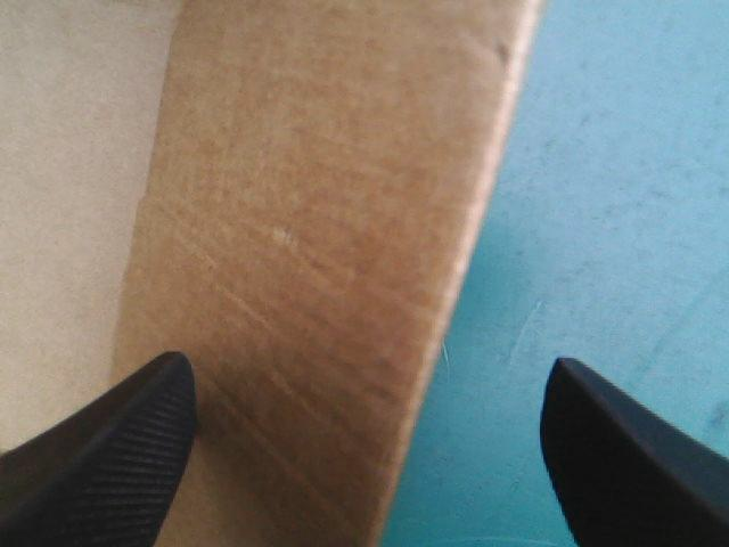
[request] is the point at (318, 133) behind the point at (145, 188) depth-wise
(Y/N)
[reply] N.
[request] I want to know how far the point at (318, 133) is from the point at (58, 80). Use inches.
[reply] Around 5.3 inches.
[request] how far away is the point at (668, 486) from the camera in this shot
Use inches.
[reply] Around 3.0 inches.
[request] Which has the lower depth value, the point at (592, 356) or the point at (604, 468)?
[reply] The point at (604, 468).
[request] Tell which is farther away: the point at (58, 80) or the point at (560, 376).
[reply] The point at (58, 80).
[request] How far are the point at (668, 486) and the point at (592, 356) from each other (inches)?
[reply] Around 4.8 inches.
